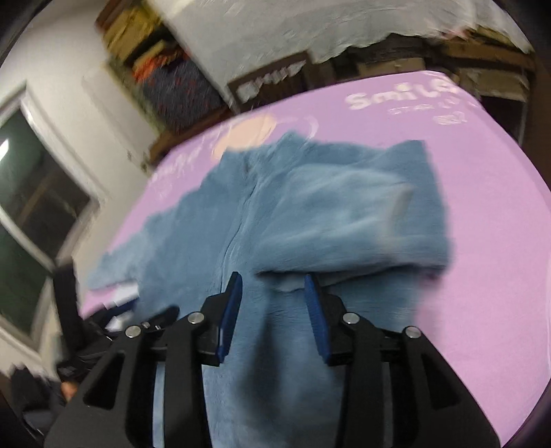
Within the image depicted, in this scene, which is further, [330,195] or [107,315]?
[107,315]

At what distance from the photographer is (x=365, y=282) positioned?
131 millimetres

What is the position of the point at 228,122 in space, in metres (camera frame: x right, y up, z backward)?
(-0.117, 0.281, -0.521)

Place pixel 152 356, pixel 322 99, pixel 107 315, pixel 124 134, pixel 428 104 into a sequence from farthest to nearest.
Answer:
pixel 124 134, pixel 322 99, pixel 428 104, pixel 107 315, pixel 152 356

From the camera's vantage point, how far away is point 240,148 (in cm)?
40.7

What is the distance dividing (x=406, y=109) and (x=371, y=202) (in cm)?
26.9

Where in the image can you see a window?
[31,206]

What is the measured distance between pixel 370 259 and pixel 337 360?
0.064 m

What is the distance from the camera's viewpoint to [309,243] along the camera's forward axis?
0.400ft

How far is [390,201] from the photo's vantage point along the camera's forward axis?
0.125m

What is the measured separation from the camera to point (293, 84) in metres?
0.762

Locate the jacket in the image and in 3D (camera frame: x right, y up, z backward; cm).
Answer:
[261,361], at (-0.7, -9.9, -13.2)

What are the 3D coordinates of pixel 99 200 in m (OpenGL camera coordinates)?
(-1.110, 0.163, -1.019)

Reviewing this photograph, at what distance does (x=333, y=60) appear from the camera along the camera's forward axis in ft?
2.589

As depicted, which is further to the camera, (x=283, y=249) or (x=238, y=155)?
(x=238, y=155)

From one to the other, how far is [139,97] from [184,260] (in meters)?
1.540

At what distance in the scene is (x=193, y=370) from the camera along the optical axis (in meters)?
0.051

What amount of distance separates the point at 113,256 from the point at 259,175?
39.5 centimetres

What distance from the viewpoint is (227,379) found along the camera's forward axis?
12.8 centimetres
